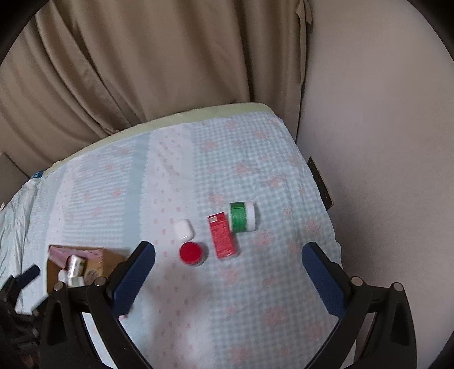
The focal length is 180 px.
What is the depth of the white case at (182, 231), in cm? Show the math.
Real size: about 4.2 cm
Opposite edges: (175, 234), (192, 227)
Size in the image = sqrt((192 - 175)^2 + (234 - 227)^2) = 18 px
Depth = focal length * real size / size in the image = 180 * 4.2 / 18 = 42.0 cm
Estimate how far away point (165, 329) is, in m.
0.269
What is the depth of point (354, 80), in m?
0.277
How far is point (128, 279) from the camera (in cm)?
7.2
